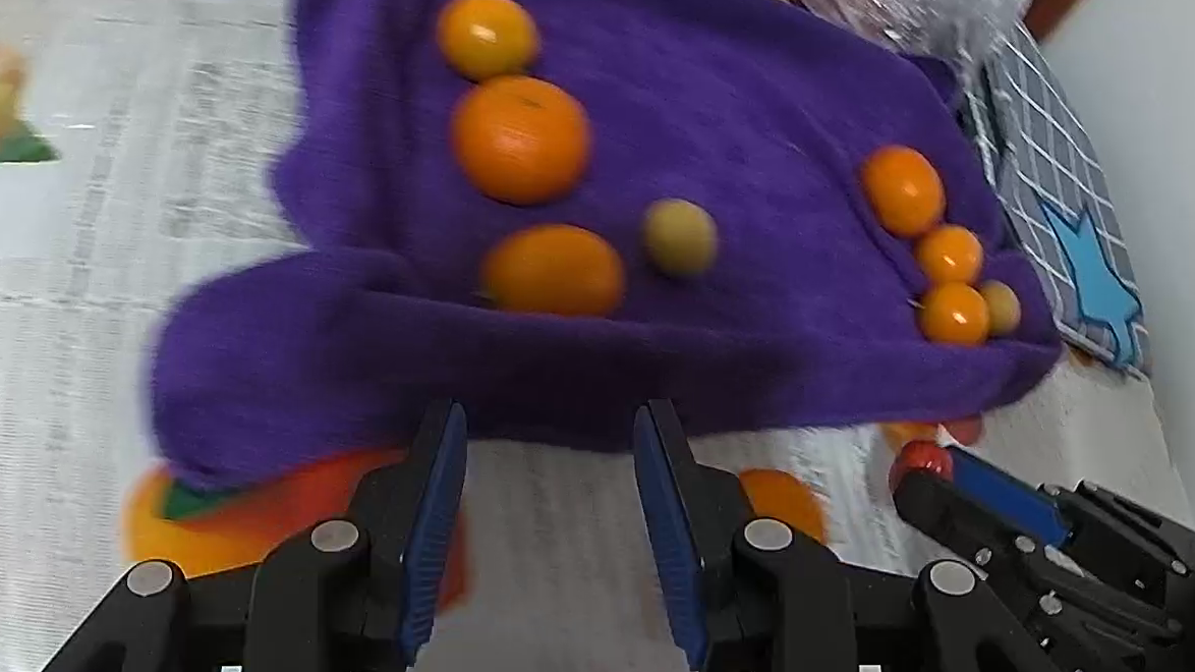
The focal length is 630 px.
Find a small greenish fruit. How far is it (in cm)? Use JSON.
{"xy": [680, 236], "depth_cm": 19.3}
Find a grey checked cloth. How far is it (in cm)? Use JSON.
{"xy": [1060, 183], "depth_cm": 37.7}
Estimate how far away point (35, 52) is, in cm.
16.3
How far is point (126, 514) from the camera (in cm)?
11.2
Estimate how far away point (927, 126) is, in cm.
32.5
